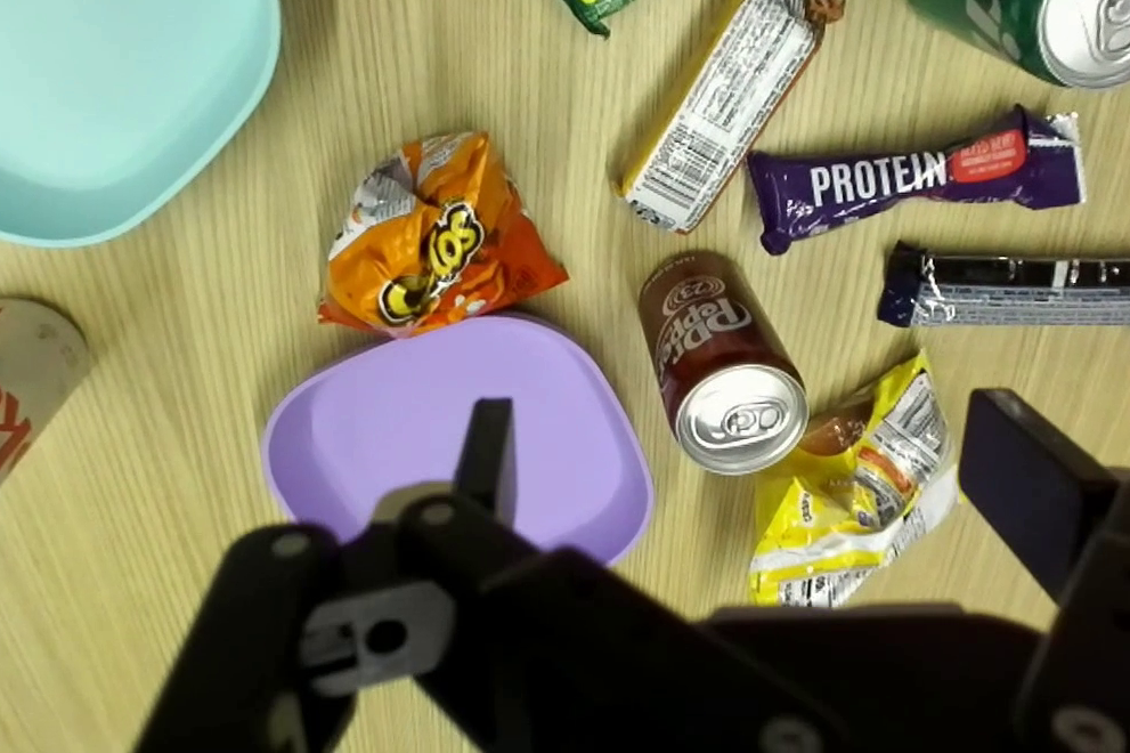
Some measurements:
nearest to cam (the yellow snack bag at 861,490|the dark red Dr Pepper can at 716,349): the dark red Dr Pepper can
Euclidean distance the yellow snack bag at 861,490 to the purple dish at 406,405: 24.3 cm
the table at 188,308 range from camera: 41.2 cm
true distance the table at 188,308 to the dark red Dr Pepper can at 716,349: 26.0 cm
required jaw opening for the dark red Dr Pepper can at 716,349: 5.2 cm
